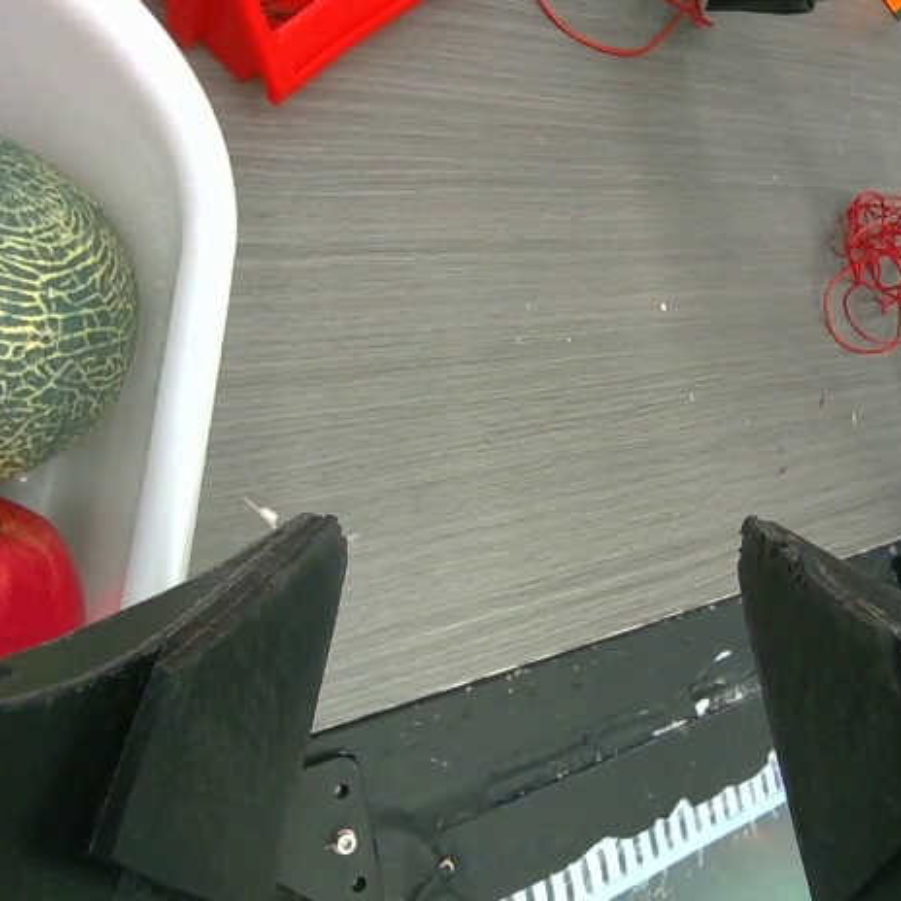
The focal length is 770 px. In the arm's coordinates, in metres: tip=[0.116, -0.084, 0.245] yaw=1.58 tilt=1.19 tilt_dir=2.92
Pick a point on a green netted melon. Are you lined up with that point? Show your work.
Green netted melon: pixel (35, 284)
Spot straight below the gripper: (290, 590)
Error right in the image ≈ -0.101 m
Error up in the image ≈ 0.079 m
Image right, in the arm's axes = (cos(yaw), sin(yaw)) = (cos(1.58), sin(1.58)) = (-0.009, 1.000)
Image up, in the arm's axes = (-sin(yaw), cos(yaw)) = (-1.000, -0.009)
Move = error right × image right + error up × image up = -0.101 × (-0.009, 1.000) + 0.079 × (-1.000, -0.009) = (-0.078, -0.102) m
New position = tip + move = (0.116, -0.084) + (-0.078, -0.102) = (0.038, -0.186) m
Length of the move = √((-0.078)² + (-0.102)²) = 0.128 m
Lined up (within 0.02 m)? 0.128 ≥ 0.02, so no
